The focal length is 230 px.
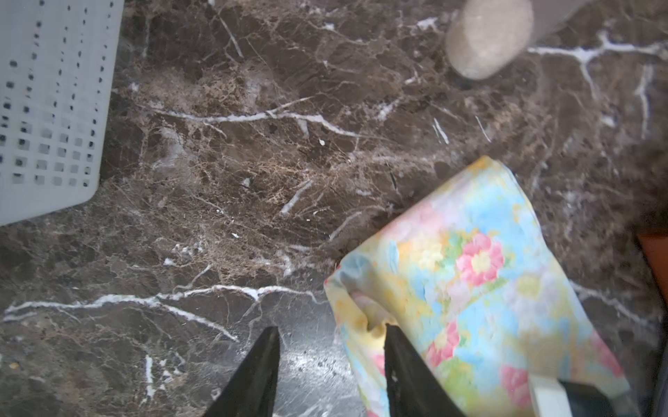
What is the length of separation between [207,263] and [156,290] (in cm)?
5.6

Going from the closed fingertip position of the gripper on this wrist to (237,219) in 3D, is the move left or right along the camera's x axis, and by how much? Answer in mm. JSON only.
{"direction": "left", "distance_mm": 92}

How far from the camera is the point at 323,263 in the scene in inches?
9.12

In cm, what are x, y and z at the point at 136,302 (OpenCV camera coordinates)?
(-19.2, 8.8, 23.0)

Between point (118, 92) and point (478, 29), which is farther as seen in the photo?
point (118, 92)

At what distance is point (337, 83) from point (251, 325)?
240 mm

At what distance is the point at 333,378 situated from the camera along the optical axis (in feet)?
0.76

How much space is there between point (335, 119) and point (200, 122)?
0.432ft

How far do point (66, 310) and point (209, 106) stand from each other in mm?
235

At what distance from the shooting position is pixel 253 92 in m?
0.23

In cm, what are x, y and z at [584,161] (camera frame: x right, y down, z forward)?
(25.5, -4.4, 23.5)

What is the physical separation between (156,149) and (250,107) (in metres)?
0.10

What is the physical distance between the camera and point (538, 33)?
233 millimetres

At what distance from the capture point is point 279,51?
0.753 ft

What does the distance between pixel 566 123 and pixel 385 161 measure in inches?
7.36

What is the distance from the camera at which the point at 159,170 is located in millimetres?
229

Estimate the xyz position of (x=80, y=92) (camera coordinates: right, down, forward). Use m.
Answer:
(-0.197, -0.084, 0.183)

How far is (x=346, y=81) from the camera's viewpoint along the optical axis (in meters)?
0.23

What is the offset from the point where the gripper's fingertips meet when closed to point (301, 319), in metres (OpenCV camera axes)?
(-0.030, 0.053, 0.137)

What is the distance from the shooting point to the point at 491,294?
8.83 inches

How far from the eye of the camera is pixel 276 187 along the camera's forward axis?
0.23 meters

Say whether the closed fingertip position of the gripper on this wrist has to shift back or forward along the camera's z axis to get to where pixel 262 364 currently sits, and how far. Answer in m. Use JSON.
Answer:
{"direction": "back", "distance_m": 0.022}

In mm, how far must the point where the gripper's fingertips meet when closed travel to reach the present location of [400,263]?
139
